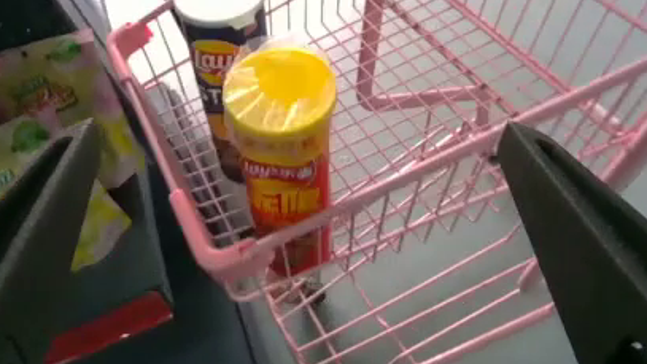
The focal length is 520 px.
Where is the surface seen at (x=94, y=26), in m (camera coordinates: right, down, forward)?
(-0.311, -0.211, 0.663)

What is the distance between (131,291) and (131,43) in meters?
0.282

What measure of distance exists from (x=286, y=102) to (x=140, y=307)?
396 millimetres

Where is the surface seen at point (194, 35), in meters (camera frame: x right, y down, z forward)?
(-0.097, -0.109, 0.376)

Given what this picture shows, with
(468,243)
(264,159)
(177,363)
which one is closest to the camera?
(264,159)

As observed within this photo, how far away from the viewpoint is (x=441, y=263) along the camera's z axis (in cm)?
118.1

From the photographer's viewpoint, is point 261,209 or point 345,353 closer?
point 261,209

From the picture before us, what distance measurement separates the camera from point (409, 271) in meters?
1.183

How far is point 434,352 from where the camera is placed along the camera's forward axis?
107.3 centimetres

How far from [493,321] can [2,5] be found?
1.009 metres

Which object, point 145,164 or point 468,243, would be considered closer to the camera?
point 145,164

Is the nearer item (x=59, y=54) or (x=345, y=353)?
(x=59, y=54)

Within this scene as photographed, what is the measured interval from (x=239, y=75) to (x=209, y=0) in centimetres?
10.5

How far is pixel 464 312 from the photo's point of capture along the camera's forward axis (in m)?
1.115

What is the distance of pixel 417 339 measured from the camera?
1.093 metres

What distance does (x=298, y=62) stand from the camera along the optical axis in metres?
0.312

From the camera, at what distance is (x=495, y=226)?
1.202 metres

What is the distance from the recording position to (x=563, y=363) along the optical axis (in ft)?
3.503

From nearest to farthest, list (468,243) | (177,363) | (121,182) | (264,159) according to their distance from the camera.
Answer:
(264,159)
(121,182)
(177,363)
(468,243)

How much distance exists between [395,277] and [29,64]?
2.831ft

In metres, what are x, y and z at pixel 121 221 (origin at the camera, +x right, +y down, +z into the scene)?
(-0.250, 0.050, 0.619)

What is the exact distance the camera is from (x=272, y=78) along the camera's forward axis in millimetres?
306

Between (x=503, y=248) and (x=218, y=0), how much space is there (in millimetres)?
960
